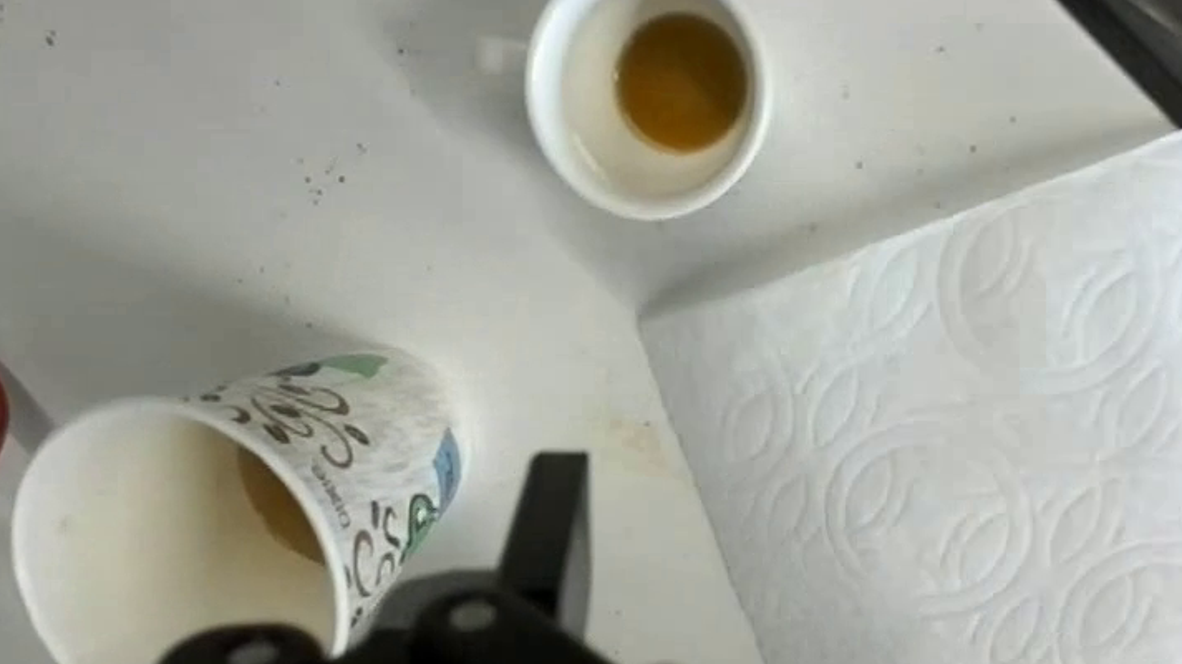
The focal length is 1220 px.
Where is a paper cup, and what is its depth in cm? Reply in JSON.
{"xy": [229, 507], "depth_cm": 35.9}
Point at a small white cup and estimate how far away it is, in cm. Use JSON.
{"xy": [642, 179], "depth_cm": 32.1}
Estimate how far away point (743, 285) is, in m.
0.353
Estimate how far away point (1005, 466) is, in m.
0.352
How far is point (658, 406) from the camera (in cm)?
36.8
